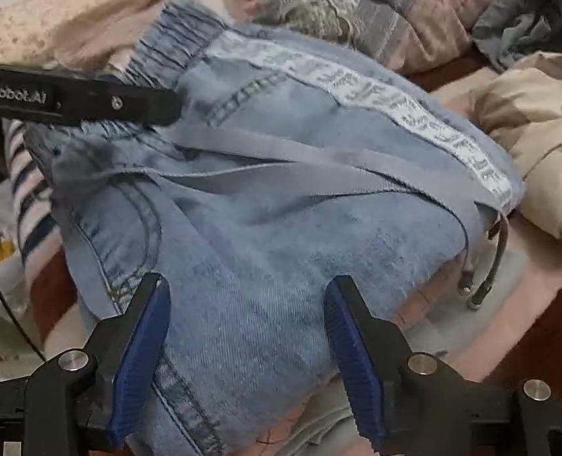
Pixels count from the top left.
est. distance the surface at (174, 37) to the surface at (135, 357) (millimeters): 217
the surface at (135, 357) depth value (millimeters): 85
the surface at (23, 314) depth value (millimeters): 632
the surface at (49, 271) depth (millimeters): 318
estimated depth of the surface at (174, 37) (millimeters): 235
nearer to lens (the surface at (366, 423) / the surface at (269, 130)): surface at (366, 423)
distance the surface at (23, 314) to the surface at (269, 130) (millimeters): 679
